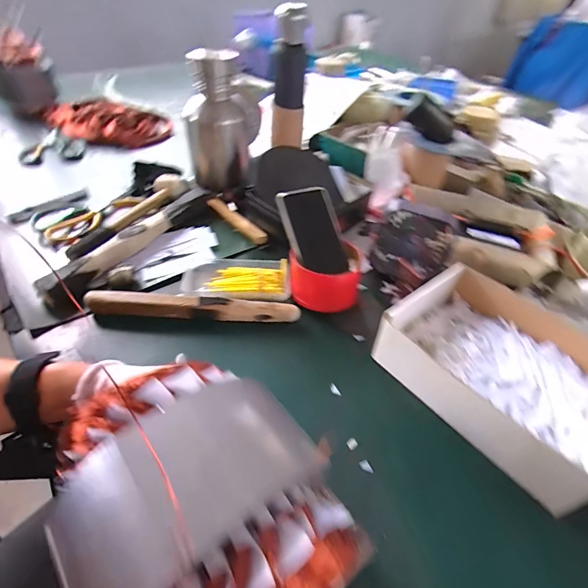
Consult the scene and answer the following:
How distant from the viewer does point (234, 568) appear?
16.2 centimetres

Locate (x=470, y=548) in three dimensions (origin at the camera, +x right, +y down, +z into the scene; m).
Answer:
(0.191, 0.275, 0.394)

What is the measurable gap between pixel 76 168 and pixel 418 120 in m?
0.763

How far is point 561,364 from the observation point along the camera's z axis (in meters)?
0.438

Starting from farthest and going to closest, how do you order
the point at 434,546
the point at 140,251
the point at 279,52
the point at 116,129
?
the point at 116,129 > the point at 279,52 > the point at 140,251 > the point at 434,546

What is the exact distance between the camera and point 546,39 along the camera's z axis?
2110 mm

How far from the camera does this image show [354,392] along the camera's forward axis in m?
0.460

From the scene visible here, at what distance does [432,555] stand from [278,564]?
1.094ft

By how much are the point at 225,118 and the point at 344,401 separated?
1.759 feet

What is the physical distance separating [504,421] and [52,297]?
55.7cm

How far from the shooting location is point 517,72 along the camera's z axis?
2266mm

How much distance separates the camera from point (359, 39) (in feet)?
6.826

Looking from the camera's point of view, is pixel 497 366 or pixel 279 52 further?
pixel 279 52

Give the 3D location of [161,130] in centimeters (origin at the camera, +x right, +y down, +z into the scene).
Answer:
(-35.1, -43.4, 96.9)

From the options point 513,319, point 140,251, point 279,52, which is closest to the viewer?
point 513,319

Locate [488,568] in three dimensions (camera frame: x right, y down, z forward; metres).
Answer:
(0.203, 0.286, 0.381)

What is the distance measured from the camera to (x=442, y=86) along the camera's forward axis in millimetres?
1160

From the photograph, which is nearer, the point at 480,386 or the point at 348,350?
the point at 480,386

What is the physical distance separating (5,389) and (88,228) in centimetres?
38.4

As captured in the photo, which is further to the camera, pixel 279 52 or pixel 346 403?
pixel 279 52

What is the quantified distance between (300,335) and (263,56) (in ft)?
3.796

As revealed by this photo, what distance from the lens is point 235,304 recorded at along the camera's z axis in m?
0.495

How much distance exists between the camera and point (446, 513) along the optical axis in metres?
0.415
